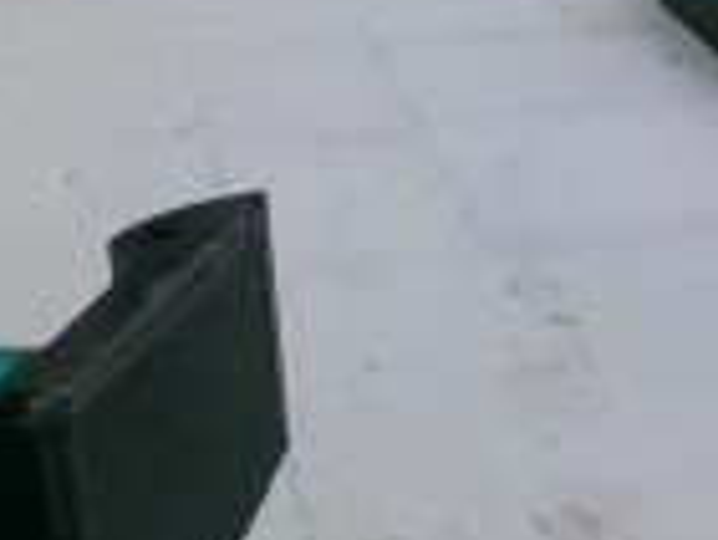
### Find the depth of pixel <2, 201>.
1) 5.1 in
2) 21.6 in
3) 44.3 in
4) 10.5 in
4) 10.5 in

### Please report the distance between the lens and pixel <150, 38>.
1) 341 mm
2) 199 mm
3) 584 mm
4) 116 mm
1) 341 mm

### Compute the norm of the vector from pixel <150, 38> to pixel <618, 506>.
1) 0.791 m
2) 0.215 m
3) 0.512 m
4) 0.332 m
2) 0.215 m

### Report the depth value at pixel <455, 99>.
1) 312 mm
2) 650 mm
1) 312 mm

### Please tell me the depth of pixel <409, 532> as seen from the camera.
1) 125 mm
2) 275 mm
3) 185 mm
3) 185 mm

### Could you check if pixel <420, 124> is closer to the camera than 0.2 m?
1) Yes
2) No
2) No

